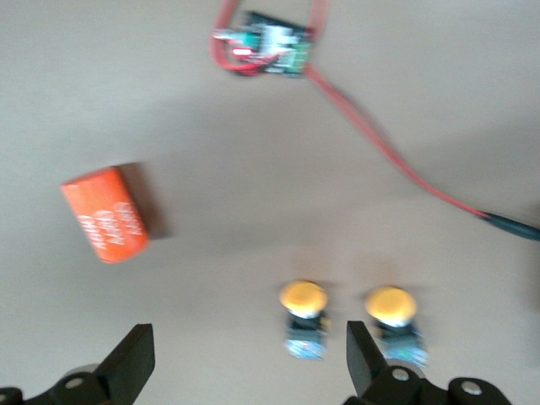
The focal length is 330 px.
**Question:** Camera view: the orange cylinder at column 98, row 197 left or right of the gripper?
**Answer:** left

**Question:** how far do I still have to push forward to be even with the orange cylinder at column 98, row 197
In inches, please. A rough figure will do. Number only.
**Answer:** 5

